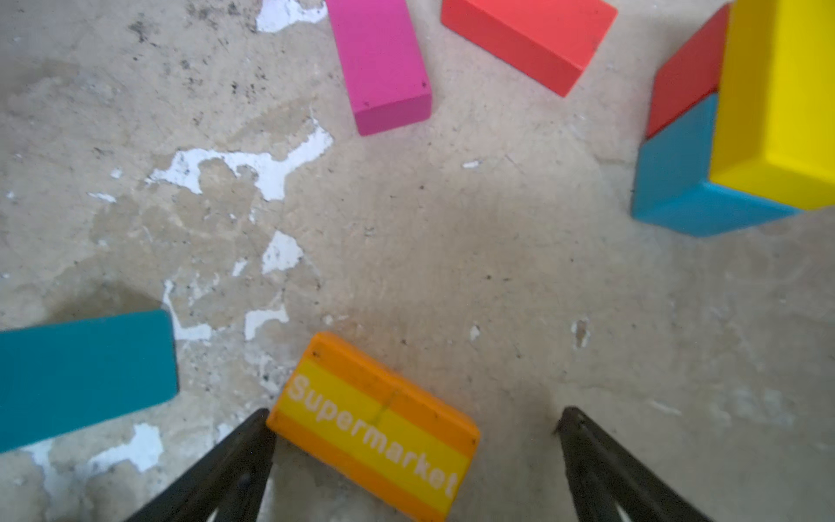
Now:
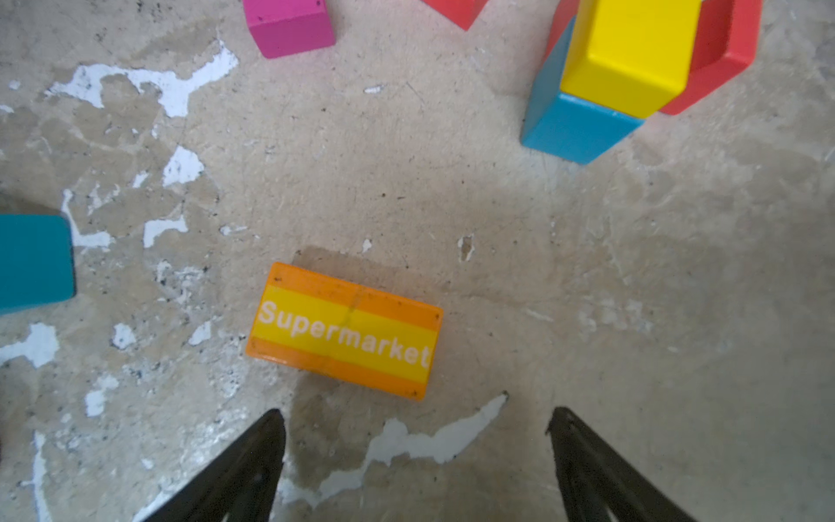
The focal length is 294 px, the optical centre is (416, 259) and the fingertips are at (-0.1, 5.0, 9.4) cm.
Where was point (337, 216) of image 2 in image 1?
[442, 301]
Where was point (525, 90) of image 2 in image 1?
[630, 158]
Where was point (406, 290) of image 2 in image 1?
[519, 382]
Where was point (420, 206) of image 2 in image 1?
[528, 288]
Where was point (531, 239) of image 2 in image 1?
[650, 321]
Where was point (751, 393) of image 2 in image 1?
out of view
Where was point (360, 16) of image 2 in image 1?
[453, 87]
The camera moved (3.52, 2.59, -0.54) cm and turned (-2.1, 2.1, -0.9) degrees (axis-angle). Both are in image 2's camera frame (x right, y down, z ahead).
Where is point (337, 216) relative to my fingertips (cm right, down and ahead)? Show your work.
In image 1: (442, 301)
Lens distortion: small
With the camera's turn undone = (442, 301) rotated by (2.1, -2.1, 0.9) degrees = (431, 290)
Shift in x = 431 - 337 = 94 px
Pixels from centre = 431 - 416 = 15 px
Depth = (focal length × move right - pixels from centre × move ahead) / shift = (294 × 3.52 - 15 × (-0.54)) / 94 = (1034.88 - (-8.1)) / 94 = 1042.98 / 94 = 11.1 cm
Right of the camera = (x - centre x) × depth / focal length = (337 - 416) × 11.1 / 294 = -3.0 cm
Down from the camera = (y - centre y) × depth / focal length = (216 - 259) × 11.1 / 294 = -1.6 cm
From the fingertips = (right, down, depth) - fingertips = (-3.0, -1.6, 11.1) - (-0.1, 5.0, 9.4) = (-2.9, -6.6, 1.7) cm
Is that point where the fingertips would close? no
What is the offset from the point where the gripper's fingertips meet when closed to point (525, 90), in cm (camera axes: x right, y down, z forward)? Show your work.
In image 1: (630, 158)
Lens distortion: small
With the camera's turn undone = (630, 158) rotated by (2.1, -2.1, 0.9) degrees = (618, 152)
Shift in x = 618 - 525 = 93 px
Pixels from centre = 618 - 416 = 202 px
Depth = (focal length × move right - pixels from centre × move ahead) / shift = (294 × 3.52 - 202 × (-0.54)) / 93 = (1034.88 - (-109.08)) / 93 = 1143.96 / 93 = 12.3 cm
Right of the camera ≈ 4.6 cm
Down from the camera ≈ -6.6 cm
From the fingertips = (right, down, depth) - fingertips = (4.6, -6.6, 12.3) - (-0.1, 5.0, 9.4) = (4.7, -11.6, 2.9) cm
Is that point where the fingertips would close? no
